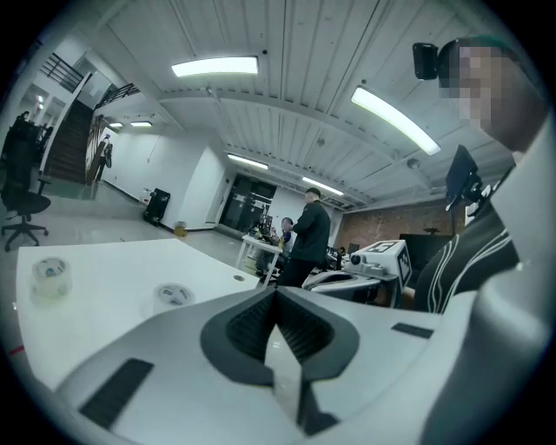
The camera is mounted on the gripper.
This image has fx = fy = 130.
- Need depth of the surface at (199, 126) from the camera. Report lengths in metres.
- It's about 2.382 m away.
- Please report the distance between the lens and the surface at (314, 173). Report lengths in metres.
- It's roughly 3.142 m from the lens.
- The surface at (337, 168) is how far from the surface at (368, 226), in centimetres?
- Roughly 168.0 cm.
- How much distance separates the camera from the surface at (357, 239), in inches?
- 125.1 in or so.
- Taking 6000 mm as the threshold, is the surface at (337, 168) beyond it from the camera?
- no
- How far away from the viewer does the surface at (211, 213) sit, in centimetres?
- Roughly 369.1 cm from the viewpoint.
